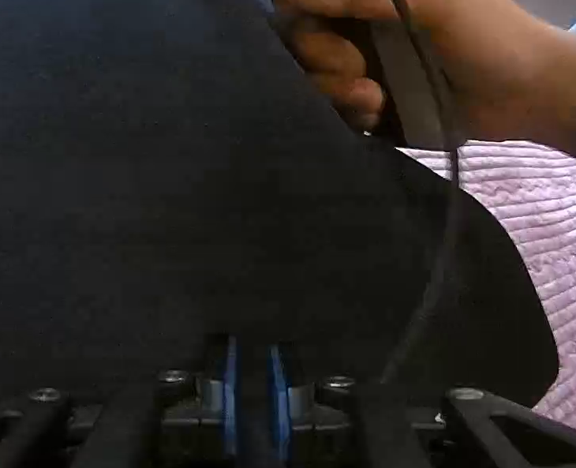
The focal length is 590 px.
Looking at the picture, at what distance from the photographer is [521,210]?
45.6 centimetres

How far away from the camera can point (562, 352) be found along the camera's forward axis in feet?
1.243

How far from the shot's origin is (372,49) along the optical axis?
0.769ft

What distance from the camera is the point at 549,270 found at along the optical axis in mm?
430

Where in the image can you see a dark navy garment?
(95,141)
